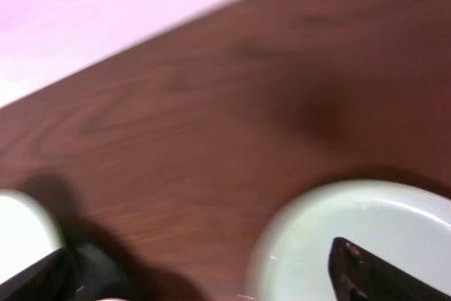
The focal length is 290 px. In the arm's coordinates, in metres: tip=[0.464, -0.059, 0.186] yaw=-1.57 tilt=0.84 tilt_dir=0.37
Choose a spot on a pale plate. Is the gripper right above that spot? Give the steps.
Pale plate: at (395, 223)
Going straight down, the gripper lands at: (273, 265)
Gap right in the image ≈ 0.099 m
Gap up in the image ≈ 0.032 m
Image right, in the arm's axes = (cos(yaw), sin(yaw)) = (cos(-1.57), sin(-1.57)) = (0.001, -1.000)
Image up, in the arm's axes = (-sin(yaw), cos(yaw)) = (1.000, 0.001)
Move = gap right * image right + gap up * image up = 0.099 * (0.001, -1.000) + 0.032 * (1.000, 0.001) = (0.032, -0.099) m
Target = tip + move = (0.464, -0.059) + (0.032, -0.099) = (0.496, -0.158) m
Distance to move = sqrt(0.032^2 + (-0.099)^2) = 0.104 m
Lined up (within 0.02 m)? 0.104 >= 0.02, so no
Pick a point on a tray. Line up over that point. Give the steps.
Tray: at (97, 268)
Going straight down, the gripper lands at: (273, 265)
Gap right in the image ≈ -0.194 m
Gap up in the image ≈ -0.005 m
Image right, in the arm's axes = (cos(yaw), sin(yaw)) = (cos(-1.57), sin(-1.57)) = (0.001, -1.000)
Image up, in the arm's axes = (-sin(yaw), cos(yaw)) = (1.000, 0.001)
Move = gap right * image right + gap up * image up = -0.194 * (0.001, -1.000) + (-0.005) * (1.000, 0.001) = (-0.005, 0.194) m
Target = tip + move = (0.464, -0.059) + (-0.005, 0.194) = (0.459, 0.135) m
Distance to move = sqrt((-0.005)^2 + 0.194^2) = 0.194 m
Already lined up (within 0.02 m)? 0.194 >= 0.02, so no
